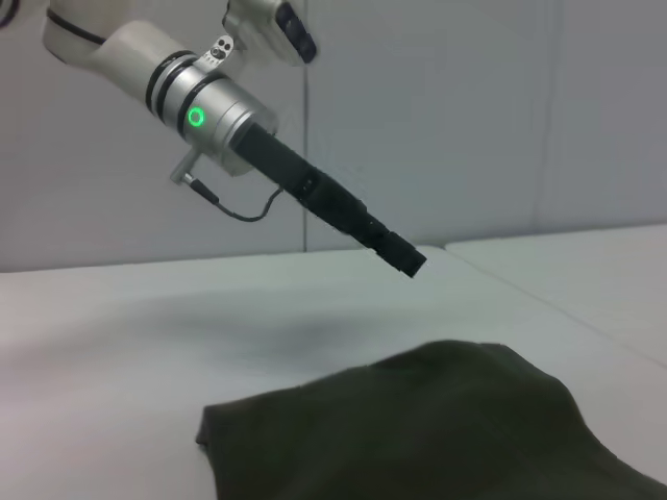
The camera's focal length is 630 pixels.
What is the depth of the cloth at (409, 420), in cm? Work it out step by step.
Actual size: about 27.5 cm
Opposite edges: (202, 420), (583, 420)
Size in pixels = 583 - 202 = 381 px
Depth = focal length * actual size / size in pixels = 630 * 27.5 / 381 = 45.5 cm
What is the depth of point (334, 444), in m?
0.428
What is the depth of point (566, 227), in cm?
108.2
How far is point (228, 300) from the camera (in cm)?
71.8
